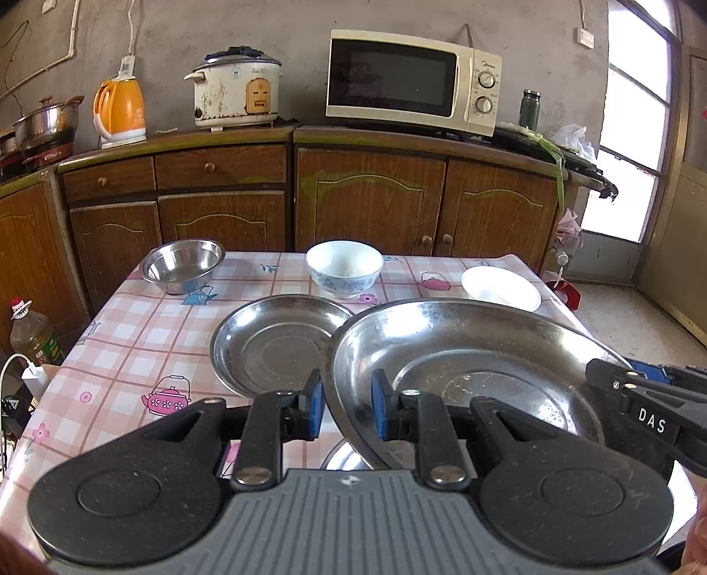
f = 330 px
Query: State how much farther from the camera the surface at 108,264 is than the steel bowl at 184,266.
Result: 25 cm
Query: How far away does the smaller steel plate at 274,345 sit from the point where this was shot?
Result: 45 cm
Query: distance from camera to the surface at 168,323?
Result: 47 cm
